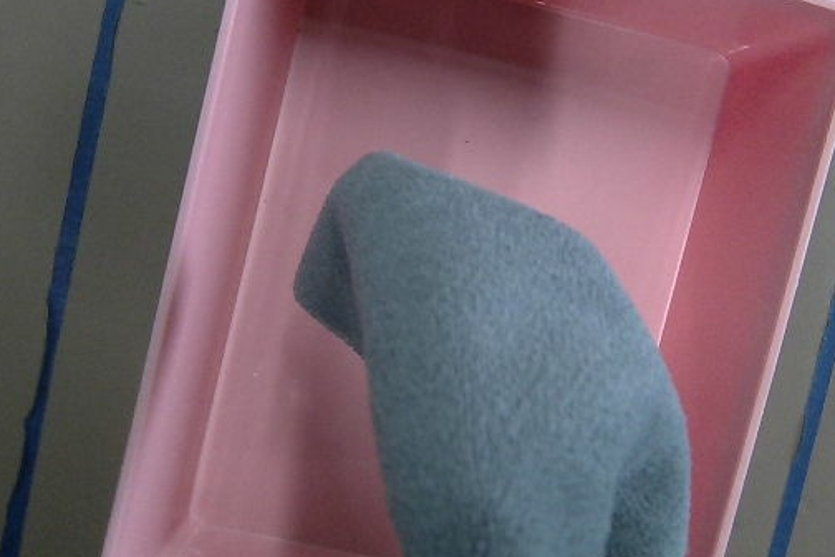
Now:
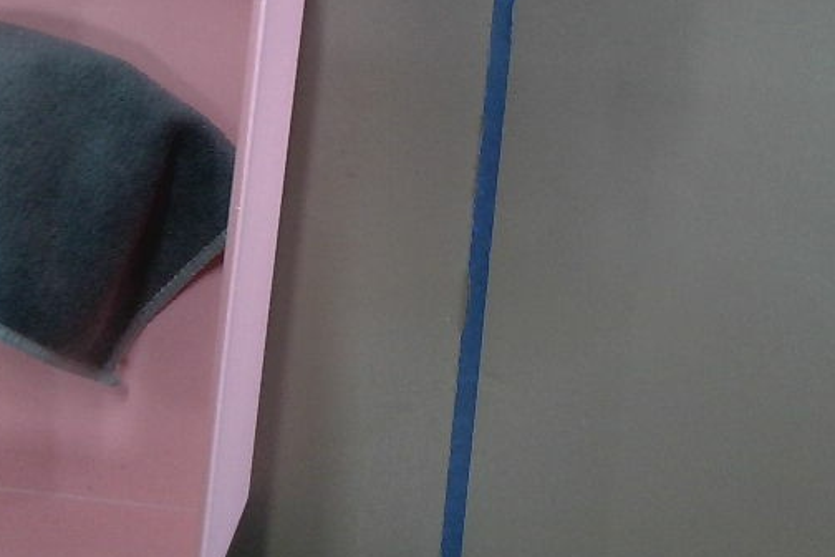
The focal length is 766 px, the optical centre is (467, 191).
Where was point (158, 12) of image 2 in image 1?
[583, 171]
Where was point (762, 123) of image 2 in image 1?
out of view
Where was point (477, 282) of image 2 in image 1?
[812, 422]
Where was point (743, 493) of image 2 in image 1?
out of view
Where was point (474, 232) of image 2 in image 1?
[816, 381]
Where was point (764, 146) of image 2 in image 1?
out of view
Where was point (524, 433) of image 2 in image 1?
[831, 548]
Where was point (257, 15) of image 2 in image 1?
[802, 251]
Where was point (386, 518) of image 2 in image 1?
out of view
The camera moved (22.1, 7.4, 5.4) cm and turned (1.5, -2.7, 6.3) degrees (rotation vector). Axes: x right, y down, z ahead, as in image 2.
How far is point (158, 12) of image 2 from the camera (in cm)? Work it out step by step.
In image 1: (583, 171)
Lens distortion: small
Without the rotation = (583, 171) rotated by (-1.5, 2.7, -6.3) degrees = (618, 176)
Shift in x = 618 - 158 = 460 px
Pixels from centre = 618 - 467 = 151 px
Depth = (focal length * move right - pixels from centre * move ahead) / shift = (766 * 22.1 - 151 * 5.4) / 460 = (16928.6 - 815.4) / 460 = 16113.2 / 460 = 35.0 cm
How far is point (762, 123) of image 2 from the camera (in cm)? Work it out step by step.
In image 1: out of view, so can't triangulate
Depth: about 36.0 cm
